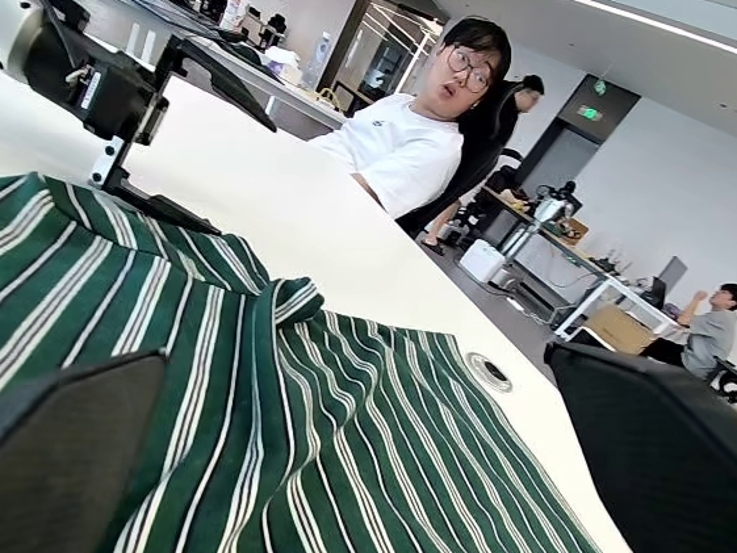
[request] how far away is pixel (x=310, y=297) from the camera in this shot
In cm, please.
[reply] 31.5 centimetres
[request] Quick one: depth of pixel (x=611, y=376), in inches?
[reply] 2.8 inches
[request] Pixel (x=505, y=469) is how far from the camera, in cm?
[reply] 31.3 centimetres
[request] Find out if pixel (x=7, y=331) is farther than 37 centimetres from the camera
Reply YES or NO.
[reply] NO
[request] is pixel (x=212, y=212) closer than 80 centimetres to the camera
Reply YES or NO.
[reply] YES
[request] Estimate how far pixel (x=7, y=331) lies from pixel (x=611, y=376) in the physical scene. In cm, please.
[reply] 23.5 centimetres
